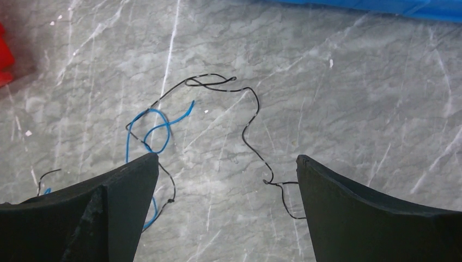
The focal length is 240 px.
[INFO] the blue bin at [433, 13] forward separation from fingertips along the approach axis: 10.7 cm
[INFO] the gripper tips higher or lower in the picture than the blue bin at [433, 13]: lower
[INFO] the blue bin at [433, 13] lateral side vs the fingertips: right
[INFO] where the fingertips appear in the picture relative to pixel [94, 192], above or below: above
